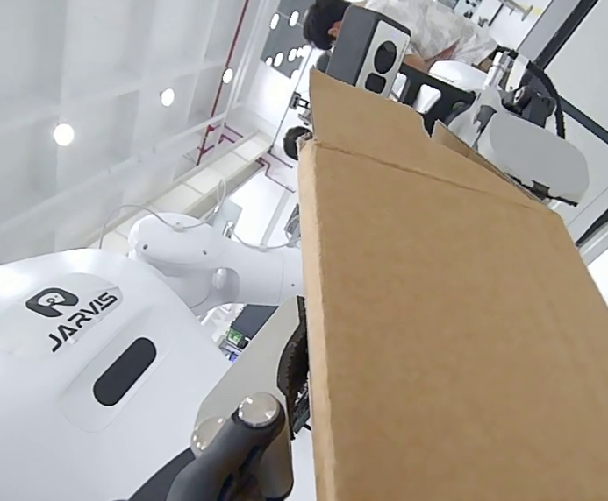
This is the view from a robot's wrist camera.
The z-distance from the camera to pixel (255, 158) is 23.9 ft.
The direct distance between pixel (257, 158) and pixel (446, 466) works out to 24.4 ft.
Pixel (27, 343) sits 1.0 ft from the camera.
Between pixel (17, 228) and pixel (182, 177), the nearer to the camera turns out to be pixel (17, 228).
Of pixel (257, 158) and pixel (446, 466), nearest the camera position is pixel (446, 466).
Pixel (382, 73) appears at a camera distance of 0.9 ft.
The estimated distance from pixel (382, 73) to pixel (27, 343) is 1.0 ft.
The 3D distance between pixel (17, 228) and pixel (182, 177) comes to 8.7 ft.
